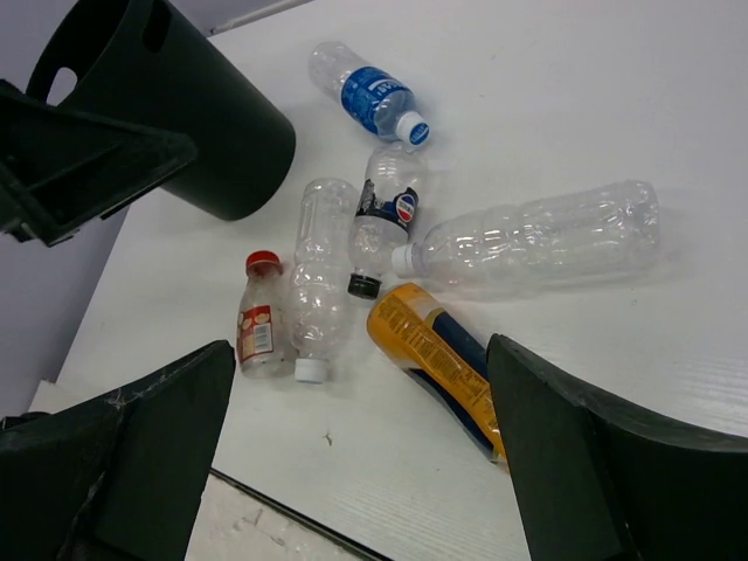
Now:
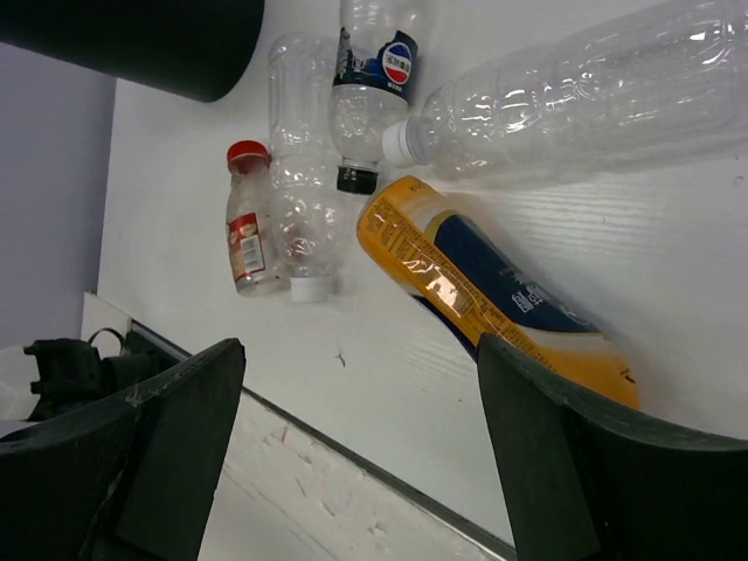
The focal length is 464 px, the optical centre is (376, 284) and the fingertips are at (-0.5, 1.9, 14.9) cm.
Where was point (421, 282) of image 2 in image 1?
[420, 357]
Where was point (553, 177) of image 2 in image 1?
[513, 293]
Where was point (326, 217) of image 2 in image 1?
[334, 313]
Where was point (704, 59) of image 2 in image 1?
[606, 220]
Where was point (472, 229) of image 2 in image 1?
[458, 323]
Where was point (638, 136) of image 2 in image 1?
[570, 267]
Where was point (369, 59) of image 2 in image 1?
[387, 201]
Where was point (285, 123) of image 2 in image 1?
[313, 238]
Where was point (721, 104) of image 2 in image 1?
[618, 248]
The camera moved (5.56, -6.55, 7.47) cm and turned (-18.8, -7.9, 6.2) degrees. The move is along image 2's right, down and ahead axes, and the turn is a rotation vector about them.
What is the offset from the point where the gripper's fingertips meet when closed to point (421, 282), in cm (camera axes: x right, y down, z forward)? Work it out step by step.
Same point in image 1: (420, 357)
Lens distortion: small
Without the rotation = (420, 357) rotated by (18.8, 7.9, -6.2) degrees = (486, 194)
Disparity in y = 194 − 282 = -88 px
Pixels from centre = 194 − 284 = -90 px
Depth = (focal length × move down − pixels from centre × move ahead) ÷ disparity = (464 × (-6.55) − (-90) × 7.47) ÷ (-88) = (-3039.2 − (-672.3)) ÷ (-88) = -2366.9 ÷ (-88) = 26.9 cm
Right of the camera = (x − centre x) × depth ÷ focal length = (421 − 376) × 26.9 ÷ 464 = 2.6 cm
Down from the camera = (y − centre y) × depth ÷ focal length = (282 − 284) × 26.9 ÷ 464 = -0.1 cm
Offset = (right, down, depth) − fingertips = (2.6, -0.1, 26.9) − (-0.5, 1.9, 14.9) = (3.1, -2.0, 12.0) cm
Between the fingers? no
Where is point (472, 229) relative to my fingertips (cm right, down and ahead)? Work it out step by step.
Same point in image 1: (458, 323)
Lens distortion: small
Without the rotation = (458, 323) rotated by (18.8, 7.9, -6.2) degrees = (526, 153)
Disparity in y = 153 − 229 = -76 px
Pixels from centre = 153 − 284 = -131 px
Depth = (focal length × move down − pixels from centre × move ahead) ÷ disparity = (464 × (-6.55) − (-131) × 7.47) ÷ (-76) = (-3039.2 − (-978.57)) ÷ (-76) = -2060.63 ÷ (-76) = 27.1 cm
Right of the camera = (x − centre x) × depth ÷ focal length = (472 − 376) × 27.1 ÷ 464 = 5.6 cm
Down from the camera = (y − centre y) × depth ÷ focal length = (229 − 284) × 27.1 ÷ 464 = -3.2 cm
Offset = (right, down, depth) − fingertips = (5.6, -3.2, 27.1) − (-0.5, 1.9, 14.9) = (6.1, -5.1, 12.2) cm
Between the fingers? no
